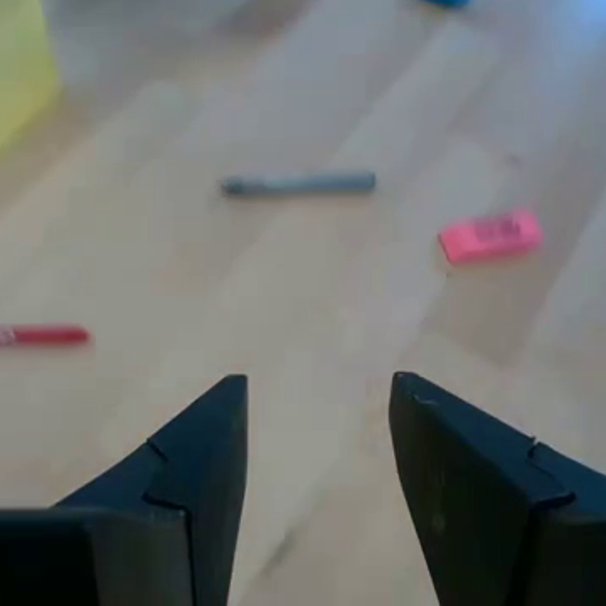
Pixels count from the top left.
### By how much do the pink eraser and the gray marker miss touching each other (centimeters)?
approximately 5 centimeters

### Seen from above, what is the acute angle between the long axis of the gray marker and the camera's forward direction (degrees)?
approximately 86°

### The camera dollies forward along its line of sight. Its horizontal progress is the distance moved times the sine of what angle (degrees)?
approximately 30°

